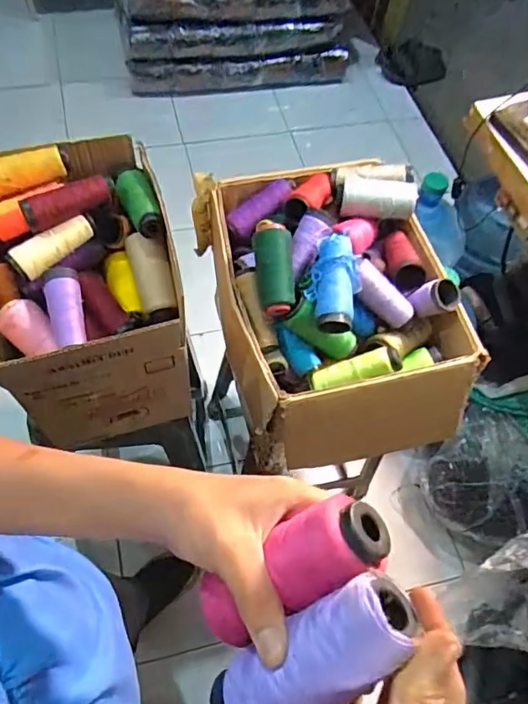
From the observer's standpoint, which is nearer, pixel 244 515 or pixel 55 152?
pixel 244 515

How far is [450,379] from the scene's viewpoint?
0.693 meters

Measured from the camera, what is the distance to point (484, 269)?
4.593 ft

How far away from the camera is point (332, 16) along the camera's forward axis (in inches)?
78.69

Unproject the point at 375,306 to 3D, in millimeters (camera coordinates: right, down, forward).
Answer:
(150, -59, 712)

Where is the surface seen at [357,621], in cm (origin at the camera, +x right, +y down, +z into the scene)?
(4.0, 11.8, 22.1)

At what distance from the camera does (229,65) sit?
79.63 inches

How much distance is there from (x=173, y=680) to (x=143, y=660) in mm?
82

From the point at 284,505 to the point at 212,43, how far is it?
2.035 m

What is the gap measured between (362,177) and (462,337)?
271 mm

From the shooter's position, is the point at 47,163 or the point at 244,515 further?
the point at 47,163

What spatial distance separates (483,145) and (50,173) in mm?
777

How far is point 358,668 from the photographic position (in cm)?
21.7

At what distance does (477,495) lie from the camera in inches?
45.94

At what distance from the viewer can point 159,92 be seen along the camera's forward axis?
207.9 centimetres

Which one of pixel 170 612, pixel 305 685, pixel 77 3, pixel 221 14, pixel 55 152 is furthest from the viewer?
pixel 77 3

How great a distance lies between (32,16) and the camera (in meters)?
2.374

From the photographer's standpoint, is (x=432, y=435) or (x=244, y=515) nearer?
(x=244, y=515)

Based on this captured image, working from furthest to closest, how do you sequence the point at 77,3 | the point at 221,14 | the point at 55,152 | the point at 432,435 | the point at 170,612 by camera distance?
the point at 77,3, the point at 221,14, the point at 170,612, the point at 432,435, the point at 55,152

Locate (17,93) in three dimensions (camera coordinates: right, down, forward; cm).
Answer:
(-97.3, -101.0, 207.1)

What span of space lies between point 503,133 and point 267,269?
0.565 meters

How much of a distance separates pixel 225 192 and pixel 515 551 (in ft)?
2.722

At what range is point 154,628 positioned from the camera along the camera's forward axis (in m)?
1.163
